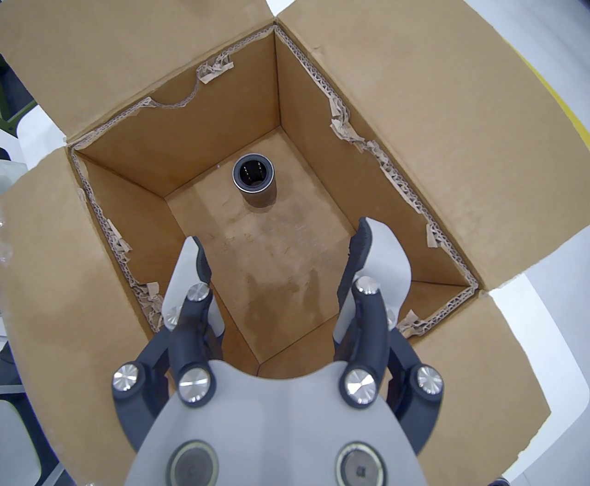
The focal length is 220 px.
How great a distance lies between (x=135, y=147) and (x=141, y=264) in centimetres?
13.0

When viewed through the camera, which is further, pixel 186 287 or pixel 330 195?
pixel 330 195

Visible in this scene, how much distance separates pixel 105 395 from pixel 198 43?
299mm

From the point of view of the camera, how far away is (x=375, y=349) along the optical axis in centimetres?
6.4

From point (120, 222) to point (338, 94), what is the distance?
22.5 cm

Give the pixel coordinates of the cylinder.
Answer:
[253,181]

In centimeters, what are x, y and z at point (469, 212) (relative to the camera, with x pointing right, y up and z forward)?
(13.7, 1.6, 15.5)

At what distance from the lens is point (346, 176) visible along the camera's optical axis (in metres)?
0.248

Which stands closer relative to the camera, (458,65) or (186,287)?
(186,287)

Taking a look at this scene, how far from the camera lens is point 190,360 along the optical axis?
0.062 meters

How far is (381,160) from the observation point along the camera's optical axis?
179mm

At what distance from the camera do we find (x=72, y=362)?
15.6 cm

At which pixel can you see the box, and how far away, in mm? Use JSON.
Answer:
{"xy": [415, 115], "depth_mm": 164}

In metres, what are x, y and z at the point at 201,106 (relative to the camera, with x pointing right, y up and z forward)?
(-0.091, 0.138, 0.235)

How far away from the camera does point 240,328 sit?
302 mm

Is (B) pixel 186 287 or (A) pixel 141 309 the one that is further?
(A) pixel 141 309

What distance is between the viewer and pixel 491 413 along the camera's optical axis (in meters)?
0.140

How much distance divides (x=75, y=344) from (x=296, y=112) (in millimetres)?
312

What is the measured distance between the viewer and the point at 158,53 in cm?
18.4
